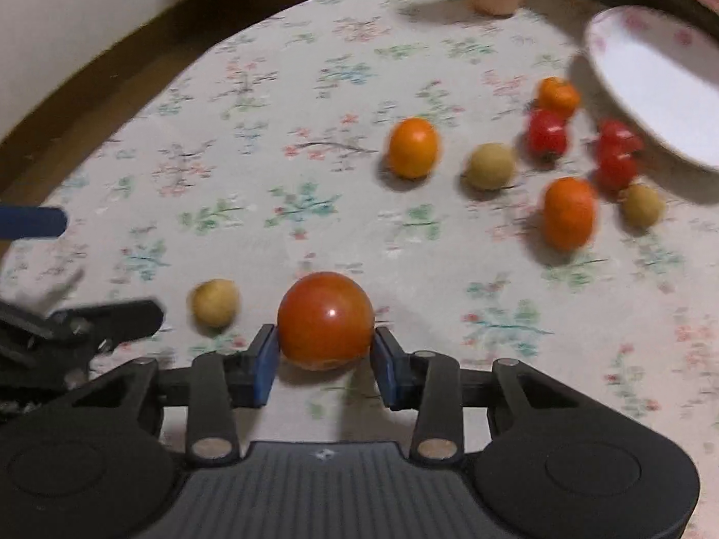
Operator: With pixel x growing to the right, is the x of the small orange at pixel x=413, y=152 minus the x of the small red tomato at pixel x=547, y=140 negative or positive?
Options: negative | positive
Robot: negative
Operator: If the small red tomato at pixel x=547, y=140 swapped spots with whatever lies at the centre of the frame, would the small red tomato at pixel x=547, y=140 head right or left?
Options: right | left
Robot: left
